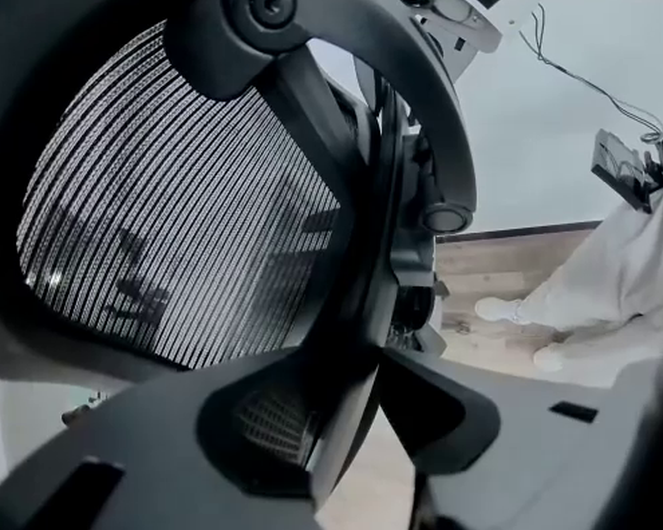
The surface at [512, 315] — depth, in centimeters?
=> 66.9 centimeters.
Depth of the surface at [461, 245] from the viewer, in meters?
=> Roughly 0.920 meters.
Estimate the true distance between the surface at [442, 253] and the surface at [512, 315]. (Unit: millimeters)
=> About 454 millimeters apart.
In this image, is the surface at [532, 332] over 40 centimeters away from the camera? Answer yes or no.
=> yes
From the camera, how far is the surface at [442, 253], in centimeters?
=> Somewhere near 96.7 centimeters.
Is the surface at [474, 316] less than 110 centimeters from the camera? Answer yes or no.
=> yes
